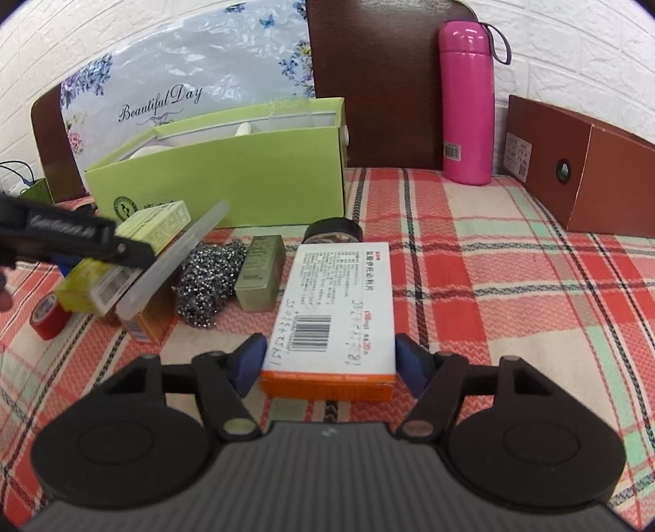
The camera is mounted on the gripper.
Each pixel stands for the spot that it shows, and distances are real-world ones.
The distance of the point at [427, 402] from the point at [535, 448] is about 3 cm.
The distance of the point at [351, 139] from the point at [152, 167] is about 24 cm.
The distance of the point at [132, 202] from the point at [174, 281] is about 14 cm.
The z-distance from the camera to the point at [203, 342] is 18 cm.
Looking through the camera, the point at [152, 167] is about 24 cm away.
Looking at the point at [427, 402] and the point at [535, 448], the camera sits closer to the point at [535, 448].
